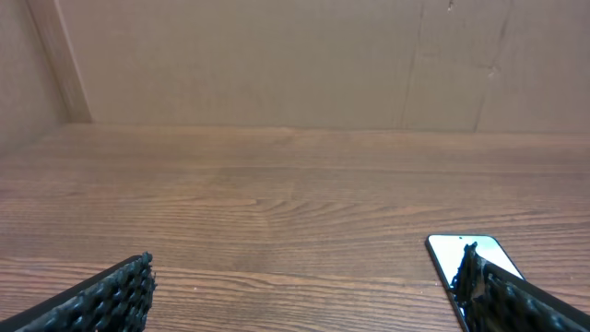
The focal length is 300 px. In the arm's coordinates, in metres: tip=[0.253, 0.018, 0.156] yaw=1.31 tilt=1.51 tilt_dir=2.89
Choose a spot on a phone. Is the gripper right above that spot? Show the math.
Phone: pixel (445, 245)
Spot straight below the gripper: below the image
Offset right in the image ≈ 0.162 m
Offset up in the image ≈ 0.172 m
Image right, in the arm's axes = (cos(yaw), sin(yaw)) = (cos(1.31), sin(1.31)) = (0.258, 0.966)
Image up, in the arm's axes = (-sin(yaw), cos(yaw)) = (-0.966, 0.258)
Move = offset right × image right + offset up × image up = 0.162 × (0.258, 0.966) + 0.172 × (-0.966, 0.258) = (-0.124, 0.201) m
New position = tip + move = (0.253, 0.018) + (-0.124, 0.201) = (0.129, 0.219) m
Length of the move = √((-0.124)² + 0.201²) = 0.236 m
Lined up (within 0.02 m)? 0.236 ≥ 0.02, so no
